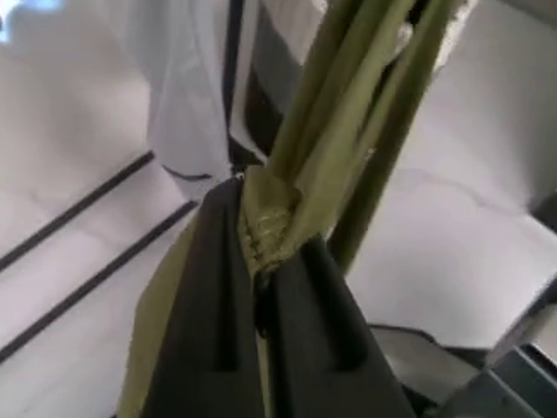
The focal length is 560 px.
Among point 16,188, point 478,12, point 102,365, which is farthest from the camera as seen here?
point 478,12

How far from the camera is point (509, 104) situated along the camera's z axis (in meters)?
1.359

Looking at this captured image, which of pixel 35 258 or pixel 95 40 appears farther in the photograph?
pixel 95 40

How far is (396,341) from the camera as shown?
755 millimetres

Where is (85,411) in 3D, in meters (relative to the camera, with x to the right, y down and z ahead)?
(-0.310, 0.327, 0.862)

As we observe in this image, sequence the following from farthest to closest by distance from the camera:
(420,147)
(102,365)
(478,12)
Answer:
(478,12), (420,147), (102,365)

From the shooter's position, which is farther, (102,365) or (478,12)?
(478,12)

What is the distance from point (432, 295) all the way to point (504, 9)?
0.864 meters

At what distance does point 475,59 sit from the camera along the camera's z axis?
1.417m

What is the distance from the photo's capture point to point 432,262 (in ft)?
3.649

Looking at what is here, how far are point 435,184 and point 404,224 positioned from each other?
0.125 metres

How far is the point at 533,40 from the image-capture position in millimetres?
1484

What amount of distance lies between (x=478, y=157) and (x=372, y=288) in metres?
0.410

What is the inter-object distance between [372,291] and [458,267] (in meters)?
0.181

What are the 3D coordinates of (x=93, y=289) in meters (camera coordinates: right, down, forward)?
(-0.330, 0.145, 0.966)

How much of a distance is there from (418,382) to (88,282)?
1.881 ft

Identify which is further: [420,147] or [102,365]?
[420,147]

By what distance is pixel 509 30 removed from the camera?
4.890 feet

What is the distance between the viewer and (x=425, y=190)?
1.194 metres

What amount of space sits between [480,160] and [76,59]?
36.09 inches

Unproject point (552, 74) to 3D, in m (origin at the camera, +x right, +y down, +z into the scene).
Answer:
(0.643, -0.319, 1.431)

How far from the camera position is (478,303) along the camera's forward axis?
108.6 cm

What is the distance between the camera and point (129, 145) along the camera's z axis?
113.9 centimetres
